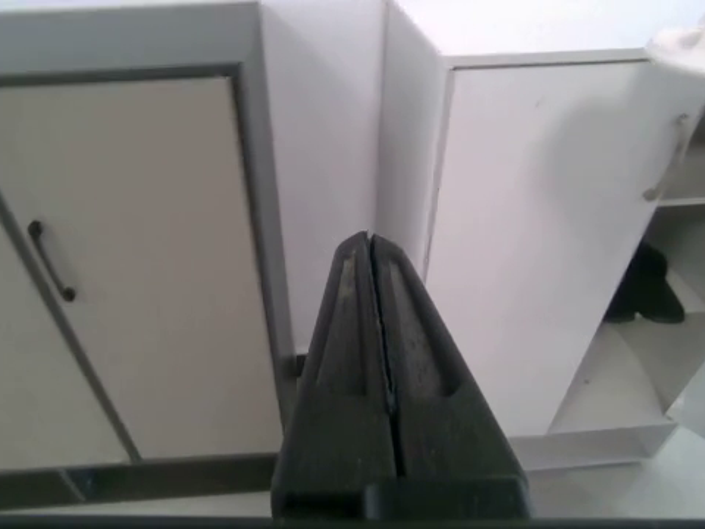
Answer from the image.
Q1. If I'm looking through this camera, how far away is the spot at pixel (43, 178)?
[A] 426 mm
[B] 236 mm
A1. [A] 426 mm

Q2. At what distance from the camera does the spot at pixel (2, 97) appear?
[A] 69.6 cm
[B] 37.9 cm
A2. [B] 37.9 cm

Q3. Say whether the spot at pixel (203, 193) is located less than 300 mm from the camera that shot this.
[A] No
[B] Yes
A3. [A] No

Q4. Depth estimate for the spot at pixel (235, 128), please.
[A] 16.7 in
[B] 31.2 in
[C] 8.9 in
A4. [A] 16.7 in

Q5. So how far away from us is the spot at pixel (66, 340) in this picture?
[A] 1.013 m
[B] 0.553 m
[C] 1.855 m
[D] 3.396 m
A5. [B] 0.553 m

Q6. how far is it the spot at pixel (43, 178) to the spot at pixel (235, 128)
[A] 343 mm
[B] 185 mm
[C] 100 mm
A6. [B] 185 mm

